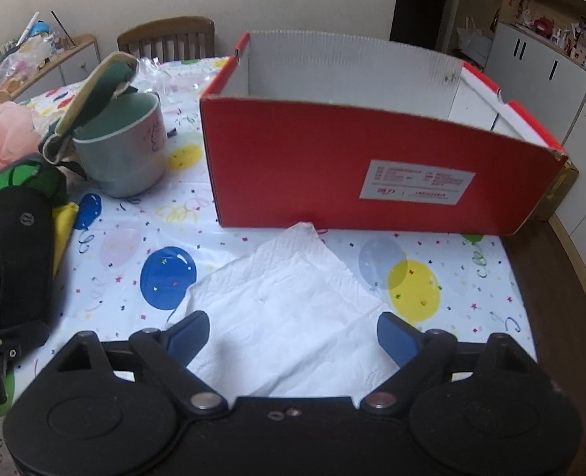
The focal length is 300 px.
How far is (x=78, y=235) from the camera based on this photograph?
0.216m

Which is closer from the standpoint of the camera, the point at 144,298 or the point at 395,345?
the point at 395,345

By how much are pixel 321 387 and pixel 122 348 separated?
0.377ft

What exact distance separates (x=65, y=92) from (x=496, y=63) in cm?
254.1

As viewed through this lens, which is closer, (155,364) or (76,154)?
(155,364)

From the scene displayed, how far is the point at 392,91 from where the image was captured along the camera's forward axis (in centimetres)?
32.9

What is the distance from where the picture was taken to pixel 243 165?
0.178 meters

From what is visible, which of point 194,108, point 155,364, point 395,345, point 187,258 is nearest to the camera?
point 155,364

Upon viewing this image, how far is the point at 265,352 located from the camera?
0.545ft

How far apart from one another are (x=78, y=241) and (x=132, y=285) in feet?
0.270

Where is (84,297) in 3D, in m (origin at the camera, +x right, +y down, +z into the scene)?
(-0.158, 0.044, 0.180)

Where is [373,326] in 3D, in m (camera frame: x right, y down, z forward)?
(0.051, 0.056, 0.178)

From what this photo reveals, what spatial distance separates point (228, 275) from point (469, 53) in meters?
2.955

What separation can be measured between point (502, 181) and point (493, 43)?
242.4cm

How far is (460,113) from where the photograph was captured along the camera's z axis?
0.314m

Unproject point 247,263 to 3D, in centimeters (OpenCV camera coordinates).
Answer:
(-3.2, 1.7, 20.3)

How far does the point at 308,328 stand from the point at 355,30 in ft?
4.136

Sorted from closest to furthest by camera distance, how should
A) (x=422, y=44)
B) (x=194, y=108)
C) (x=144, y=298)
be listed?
(x=144, y=298) → (x=194, y=108) → (x=422, y=44)

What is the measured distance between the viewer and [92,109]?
0.589ft

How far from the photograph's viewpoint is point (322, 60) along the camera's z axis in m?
0.302

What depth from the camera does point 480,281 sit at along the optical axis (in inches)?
8.11

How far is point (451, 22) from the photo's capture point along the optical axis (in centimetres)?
192.1

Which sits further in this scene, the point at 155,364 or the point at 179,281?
the point at 179,281
